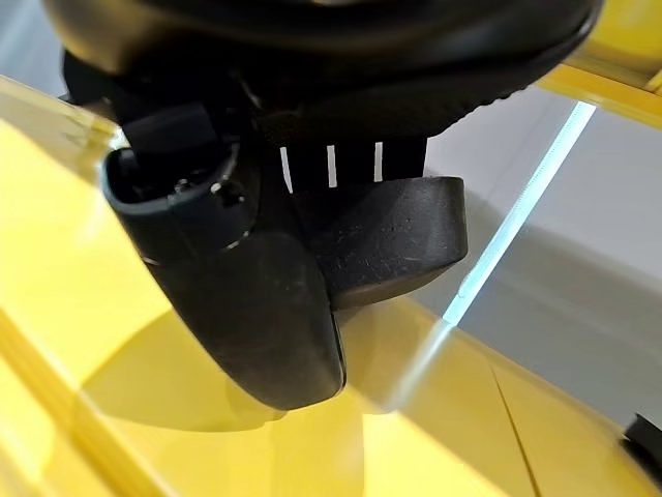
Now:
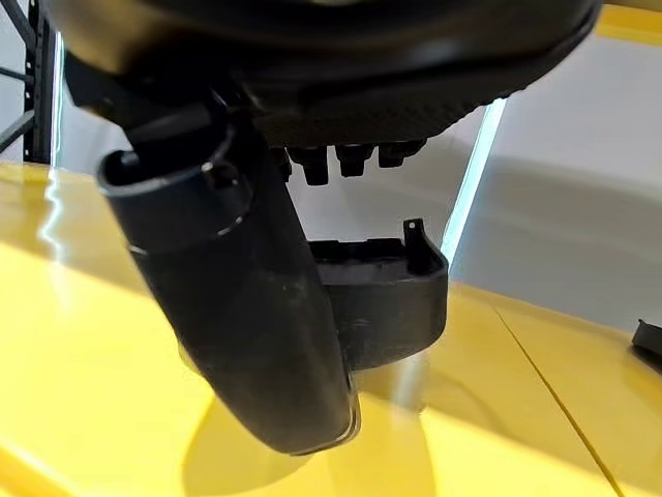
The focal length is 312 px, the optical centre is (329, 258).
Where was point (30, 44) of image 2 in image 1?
hidden
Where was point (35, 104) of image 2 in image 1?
hidden
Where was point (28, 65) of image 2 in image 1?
hidden
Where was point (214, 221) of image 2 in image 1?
on the gripper
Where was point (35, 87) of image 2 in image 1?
hidden
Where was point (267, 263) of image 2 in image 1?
on the gripper
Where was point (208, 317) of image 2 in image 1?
on the gripper
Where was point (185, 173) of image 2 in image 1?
on the gripper
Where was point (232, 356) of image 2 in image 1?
on the gripper
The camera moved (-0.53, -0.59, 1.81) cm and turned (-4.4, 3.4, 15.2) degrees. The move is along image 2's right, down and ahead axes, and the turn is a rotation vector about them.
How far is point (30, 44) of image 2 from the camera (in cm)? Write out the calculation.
In image 1: hidden, so can't triangulate
Estimated depth ≈ 58.1 cm
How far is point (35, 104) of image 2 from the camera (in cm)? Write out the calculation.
In image 1: hidden, so can't triangulate
Estimated depth ≈ 61.4 cm
